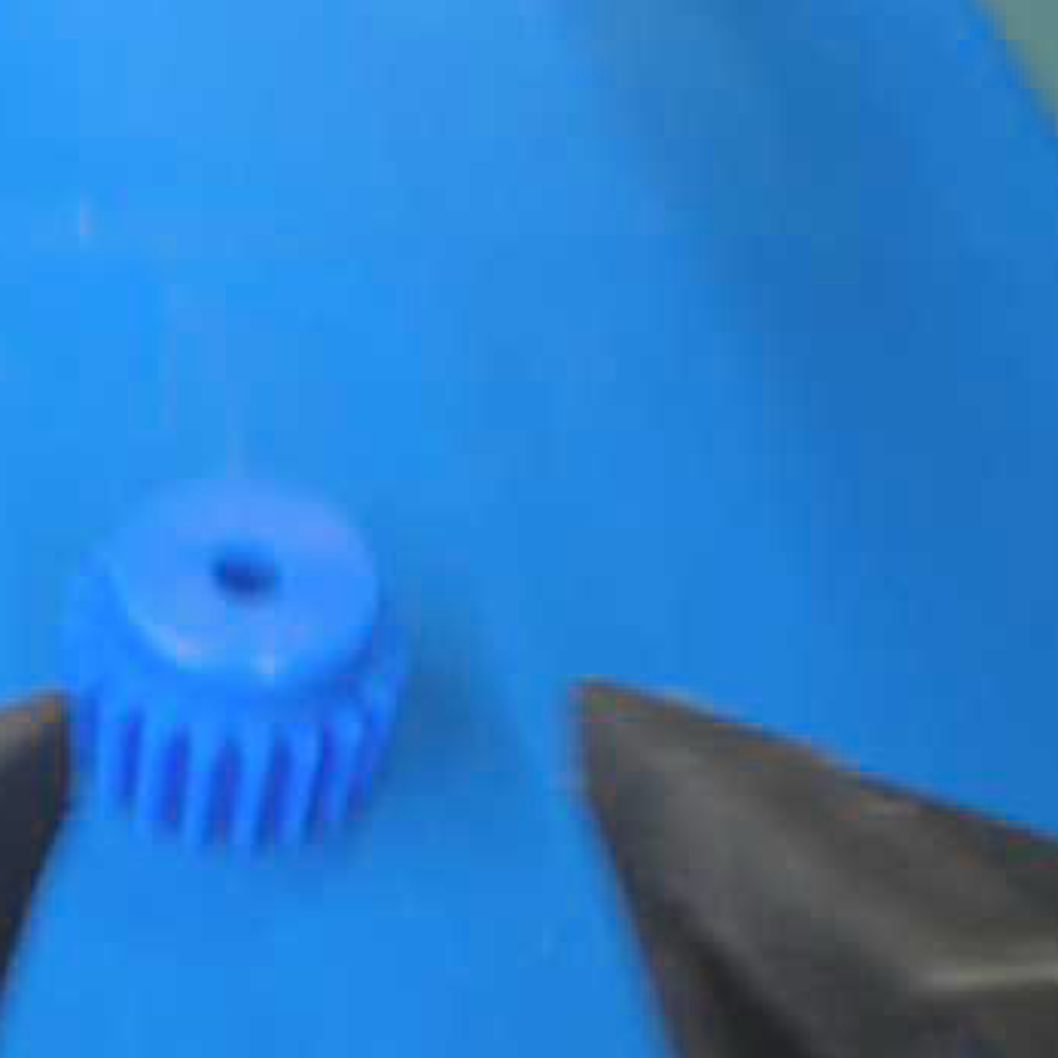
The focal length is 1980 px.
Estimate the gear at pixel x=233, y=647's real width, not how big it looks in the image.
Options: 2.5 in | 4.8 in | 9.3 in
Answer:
2.5 in
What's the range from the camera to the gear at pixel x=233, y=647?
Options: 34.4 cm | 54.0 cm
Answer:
34.4 cm
